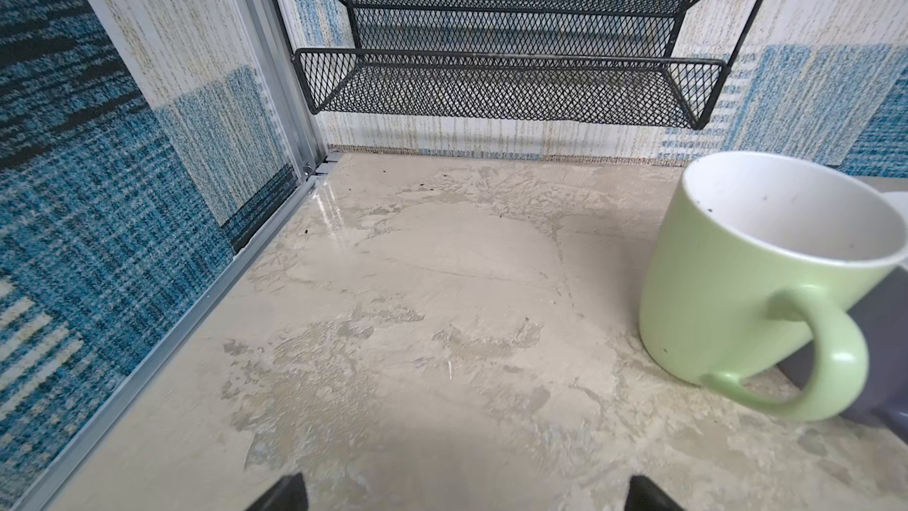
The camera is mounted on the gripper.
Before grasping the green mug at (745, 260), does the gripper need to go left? No
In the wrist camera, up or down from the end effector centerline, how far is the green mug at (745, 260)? Up: 3.0 cm
